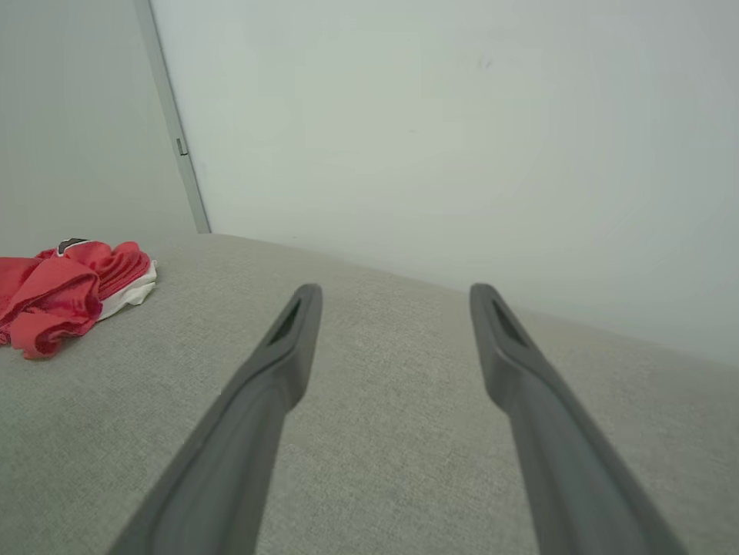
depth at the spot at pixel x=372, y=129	0.595 m.
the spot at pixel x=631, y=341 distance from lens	0.374 m.
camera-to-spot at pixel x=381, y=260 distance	0.693 m.
